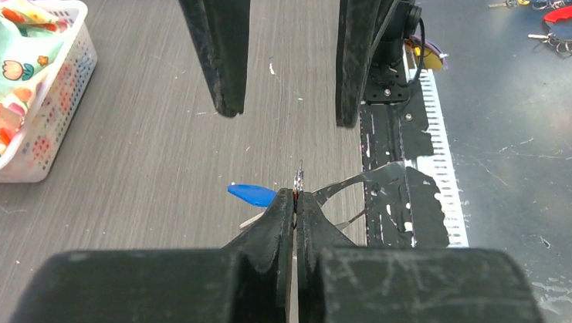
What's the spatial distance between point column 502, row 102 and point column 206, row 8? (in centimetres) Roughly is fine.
56cm
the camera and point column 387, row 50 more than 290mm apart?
yes
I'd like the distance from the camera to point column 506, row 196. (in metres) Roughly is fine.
0.44m
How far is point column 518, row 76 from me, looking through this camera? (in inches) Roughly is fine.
21in
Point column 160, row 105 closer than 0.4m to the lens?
no
